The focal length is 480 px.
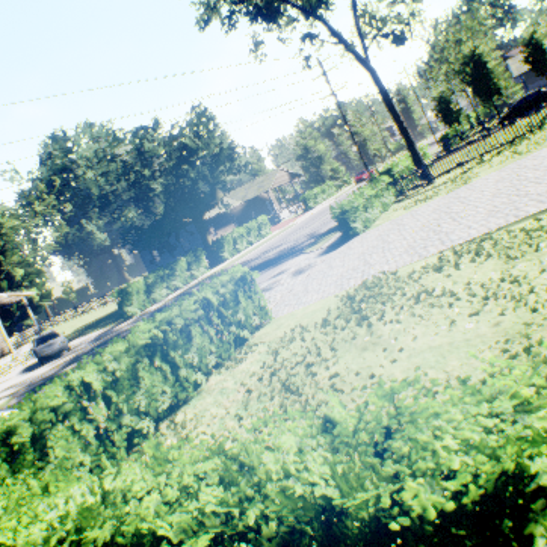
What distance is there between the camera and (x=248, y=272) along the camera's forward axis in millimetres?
15321

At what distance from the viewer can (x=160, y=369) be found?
11411 mm

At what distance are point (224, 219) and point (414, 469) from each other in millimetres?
59136

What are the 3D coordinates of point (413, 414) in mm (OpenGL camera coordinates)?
(922, -915, -3387)

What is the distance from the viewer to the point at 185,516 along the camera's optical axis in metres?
3.60

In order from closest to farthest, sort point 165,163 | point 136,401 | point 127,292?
point 136,401 → point 127,292 → point 165,163

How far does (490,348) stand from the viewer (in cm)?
707

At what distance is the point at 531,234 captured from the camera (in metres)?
9.96

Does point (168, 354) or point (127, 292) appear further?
point (127, 292)

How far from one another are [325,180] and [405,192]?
129 ft

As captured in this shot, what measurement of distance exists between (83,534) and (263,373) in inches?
261

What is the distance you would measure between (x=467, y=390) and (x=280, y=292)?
15.9 meters

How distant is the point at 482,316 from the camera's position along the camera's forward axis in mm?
7938

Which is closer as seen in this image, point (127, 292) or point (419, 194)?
point (419, 194)

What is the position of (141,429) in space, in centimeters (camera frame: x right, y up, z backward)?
(-275, -316, -1034)

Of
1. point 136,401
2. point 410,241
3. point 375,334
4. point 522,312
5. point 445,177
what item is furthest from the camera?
point 445,177

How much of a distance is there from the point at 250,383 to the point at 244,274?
4736 mm

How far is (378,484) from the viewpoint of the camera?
103 inches

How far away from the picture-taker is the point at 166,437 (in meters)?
10.2

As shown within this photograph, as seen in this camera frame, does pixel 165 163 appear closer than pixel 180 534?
No

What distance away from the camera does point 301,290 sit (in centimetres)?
1754

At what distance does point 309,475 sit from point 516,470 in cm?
116

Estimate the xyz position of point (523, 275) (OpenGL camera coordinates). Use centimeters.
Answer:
(420, 1, -837)
